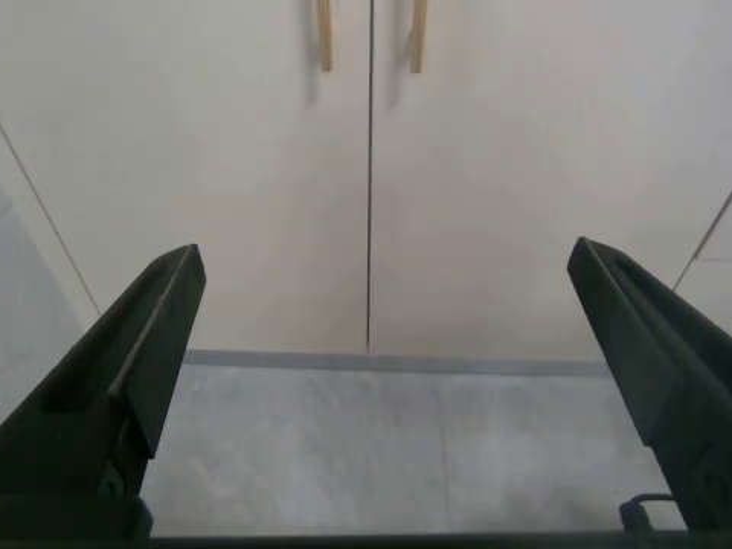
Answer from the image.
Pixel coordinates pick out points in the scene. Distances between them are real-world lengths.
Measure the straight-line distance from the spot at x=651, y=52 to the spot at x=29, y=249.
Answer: Around 29.6 in.
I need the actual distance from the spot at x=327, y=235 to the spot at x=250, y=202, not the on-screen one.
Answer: Around 4.1 in.
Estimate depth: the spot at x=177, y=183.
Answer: Around 22.7 in.
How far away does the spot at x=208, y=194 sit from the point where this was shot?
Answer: Around 23.1 in.
